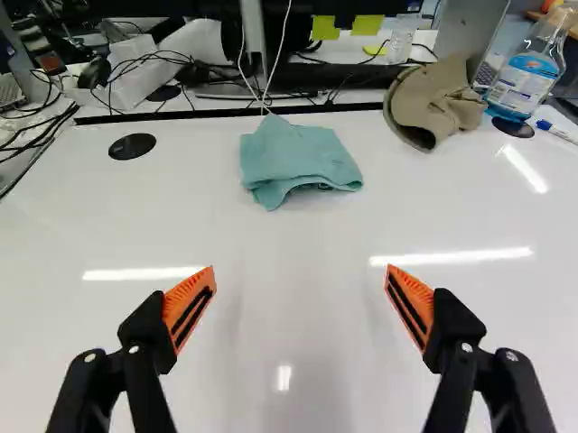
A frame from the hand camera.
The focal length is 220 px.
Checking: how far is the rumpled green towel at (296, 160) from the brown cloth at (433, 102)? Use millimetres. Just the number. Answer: 373
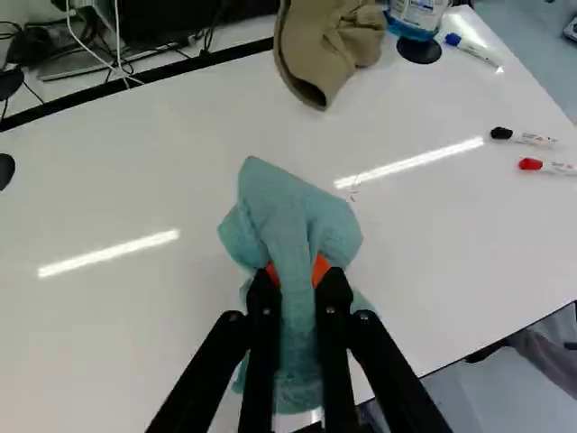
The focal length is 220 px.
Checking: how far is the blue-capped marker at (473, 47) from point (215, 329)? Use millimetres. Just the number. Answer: 640
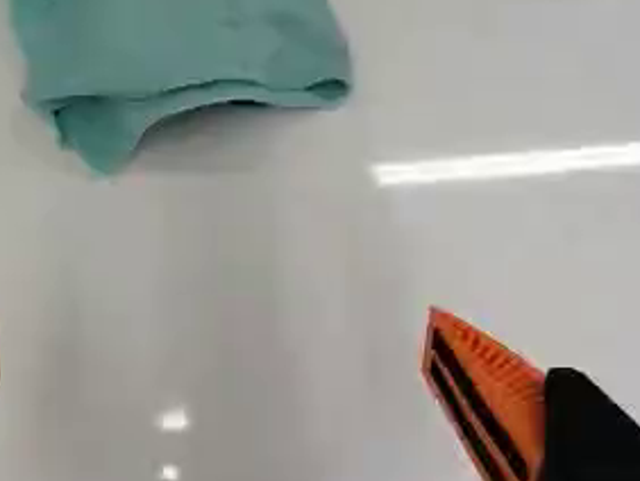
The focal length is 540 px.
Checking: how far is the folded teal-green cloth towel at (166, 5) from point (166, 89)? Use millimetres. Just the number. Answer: 60
